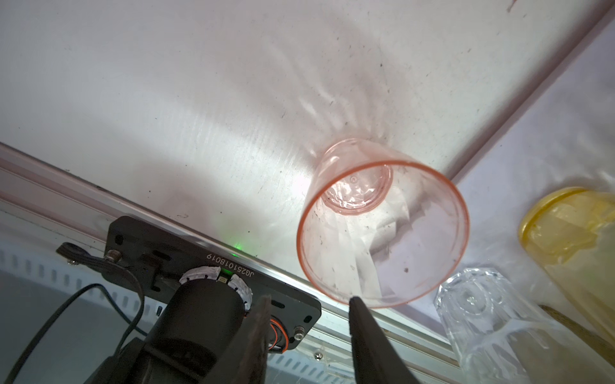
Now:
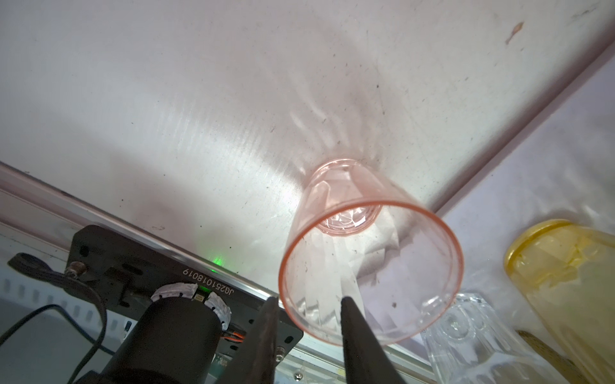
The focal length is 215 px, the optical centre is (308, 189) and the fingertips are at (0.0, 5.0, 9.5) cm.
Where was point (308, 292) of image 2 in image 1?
[324, 262]
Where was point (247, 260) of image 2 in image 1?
[265, 243]
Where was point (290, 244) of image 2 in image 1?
[303, 214]
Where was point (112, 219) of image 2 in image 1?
[141, 210]
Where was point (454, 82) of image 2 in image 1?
[456, 54]
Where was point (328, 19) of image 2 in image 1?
[331, 4]
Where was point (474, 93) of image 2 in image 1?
[477, 64]
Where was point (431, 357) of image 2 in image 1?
[449, 334]
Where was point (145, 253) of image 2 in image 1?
[172, 240]
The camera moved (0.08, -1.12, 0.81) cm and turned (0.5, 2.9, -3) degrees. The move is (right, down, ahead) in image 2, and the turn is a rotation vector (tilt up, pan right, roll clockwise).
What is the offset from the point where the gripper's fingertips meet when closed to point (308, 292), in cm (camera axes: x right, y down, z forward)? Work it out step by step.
Same point in image 1: (324, 262)
Lens distortion: small
Without the rotation = (324, 262) rotated by (-0.5, -2.9, 3) degrees = (309, 264)
Shift in y = 264 - 292 = -28 px
Pixels from centre = 264 - 189 = 75 px
Depth = (focal length * move down - pixels from centre * move ahead) / shift = (215 * (-1.12) - 75 * 0.81) / (-28) = (-240.8 - 60.75) / (-28) = -301.55 / (-28) = 10.8 cm
Right of the camera ~ 0.0 cm
Down from the camera ~ 4.8 cm
From the fingertips = (right, down, depth) - fingertips = (0.0, 4.8, 10.8) - (0.0, 5.0, 9.5) = (0.0, -0.2, 1.3) cm
Between the fingers? maybe
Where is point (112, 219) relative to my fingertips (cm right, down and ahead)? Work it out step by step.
Same point in image 1: (141, 210)
Lens distortion: small
Without the rotation = (141, 210) rotated by (-0.5, -2.9, 3) degrees = (122, 203)
Shift in y = 203 - 219 = -16 px
Pixels from centre = 203 - 189 = 14 px
Depth = (focal length * move down - pixels from centre * move ahead) / shift = (215 * (-1.12) - 14 * 0.81) / (-16) = (-240.8 - 11.34) / (-16) = -252.14 / (-16) = 15.8 cm
Right of the camera = (x - centre x) * depth / focal length = (112 - 308) * 15.8 / 215 = -14.4 cm
Down from the camera = (y - centre y) * depth / focal length = (219 - 189) * 15.8 / 215 = 2.2 cm
From the fingertips = (right, down, depth) - fingertips = (-14.4, 2.2, 15.8) - (0.0, 5.0, 9.5) = (-14.4, -2.8, 6.3) cm
Between the fingers? no
